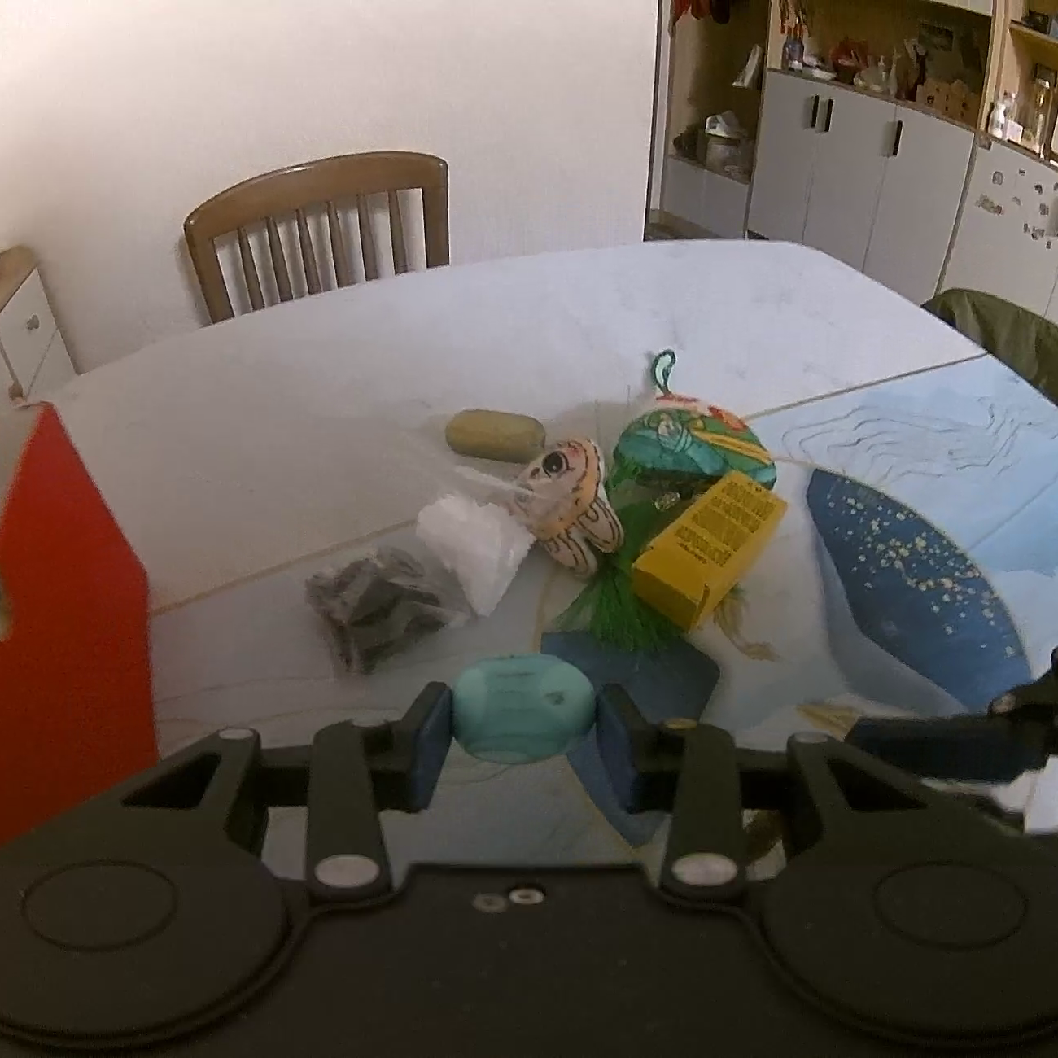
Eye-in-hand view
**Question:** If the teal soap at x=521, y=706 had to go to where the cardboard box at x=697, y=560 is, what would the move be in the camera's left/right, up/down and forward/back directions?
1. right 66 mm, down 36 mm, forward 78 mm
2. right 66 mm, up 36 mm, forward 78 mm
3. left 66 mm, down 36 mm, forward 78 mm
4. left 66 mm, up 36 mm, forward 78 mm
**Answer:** 2. right 66 mm, up 36 mm, forward 78 mm

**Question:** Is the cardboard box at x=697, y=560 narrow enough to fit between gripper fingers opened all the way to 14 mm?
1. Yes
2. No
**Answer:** 2. No

